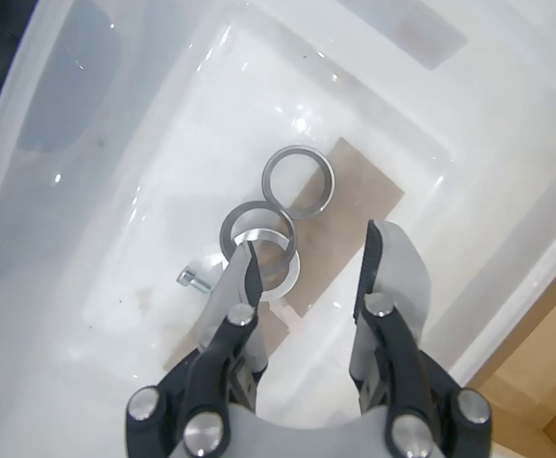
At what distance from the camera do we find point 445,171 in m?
0.185

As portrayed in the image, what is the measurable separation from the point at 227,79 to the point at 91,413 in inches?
11.00

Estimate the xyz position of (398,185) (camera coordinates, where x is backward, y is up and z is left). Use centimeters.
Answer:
(-18.8, 3.1, -8.5)

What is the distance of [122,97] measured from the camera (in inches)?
6.66

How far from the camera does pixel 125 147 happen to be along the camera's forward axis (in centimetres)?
17.7

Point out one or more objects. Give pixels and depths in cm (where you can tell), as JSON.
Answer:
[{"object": "bolt", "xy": [194, 279], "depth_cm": 19.5}, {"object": "clear bin", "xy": [8, 124]}]

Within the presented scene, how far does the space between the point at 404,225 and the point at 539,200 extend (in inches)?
4.20

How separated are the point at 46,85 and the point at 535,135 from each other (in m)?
0.315

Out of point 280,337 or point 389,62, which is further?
point 280,337

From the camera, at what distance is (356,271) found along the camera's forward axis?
0.203m

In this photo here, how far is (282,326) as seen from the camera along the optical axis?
0.696 feet

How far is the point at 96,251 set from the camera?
0.634 ft

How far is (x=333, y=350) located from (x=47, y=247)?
0.716 ft

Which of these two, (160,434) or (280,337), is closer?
(160,434)

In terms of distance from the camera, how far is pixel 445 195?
190 millimetres

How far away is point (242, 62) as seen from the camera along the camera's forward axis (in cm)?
16.7

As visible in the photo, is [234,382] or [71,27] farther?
[71,27]

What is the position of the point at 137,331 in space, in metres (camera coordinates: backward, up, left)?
(-0.210, -0.075, 0.102)
